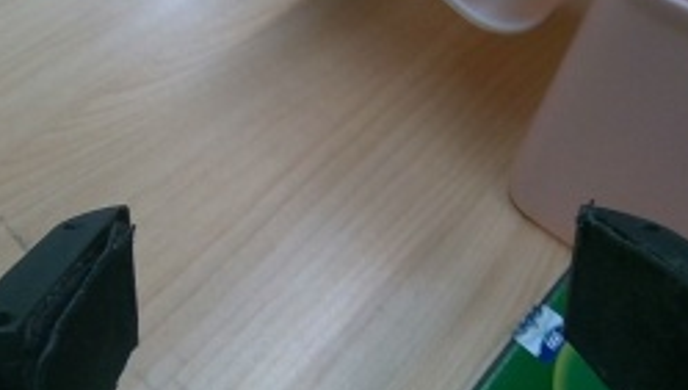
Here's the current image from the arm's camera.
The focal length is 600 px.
Report the point-to-point distance between pixel (26, 26) and pixel (103, 338). (in cm) Round it.
=> 31 centimetres
How far does the camera sit from pixel (518, 200) in cm? Round it.
=> 28 centimetres
Please tell me the depth of pixel (446, 247) as seen from the camera. (in cm) Round it.
=> 27 centimetres
what is distance of pixel (26, 26) to the camera
(in cm) Round it.
=> 32 centimetres
Less than 10 centimetres between the lens and pixel (357, 134)?
=> Nope
